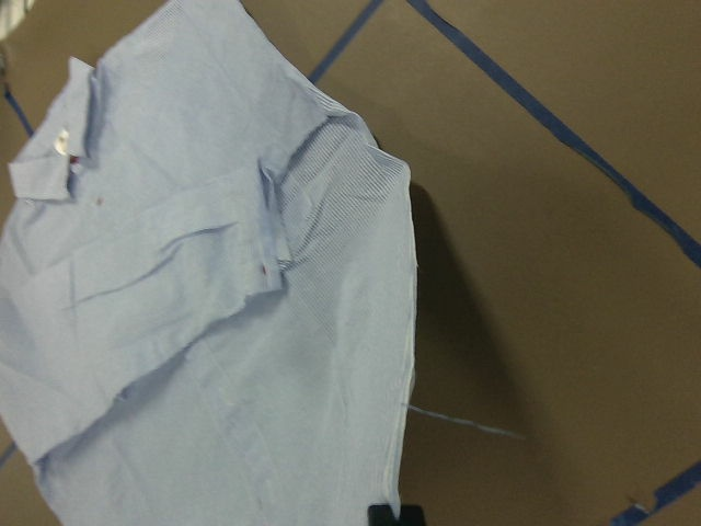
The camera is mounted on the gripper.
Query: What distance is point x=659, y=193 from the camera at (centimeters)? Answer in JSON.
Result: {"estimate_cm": 31.9}
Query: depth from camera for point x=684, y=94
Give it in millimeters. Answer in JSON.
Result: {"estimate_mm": 317}
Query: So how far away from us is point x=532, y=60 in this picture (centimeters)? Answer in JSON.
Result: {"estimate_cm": 35.9}
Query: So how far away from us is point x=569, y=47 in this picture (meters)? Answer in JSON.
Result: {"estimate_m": 0.349}
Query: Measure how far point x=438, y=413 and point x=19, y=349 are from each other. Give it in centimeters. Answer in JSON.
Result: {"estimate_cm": 51.3}
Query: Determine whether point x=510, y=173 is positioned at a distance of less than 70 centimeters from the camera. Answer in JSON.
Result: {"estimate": true}
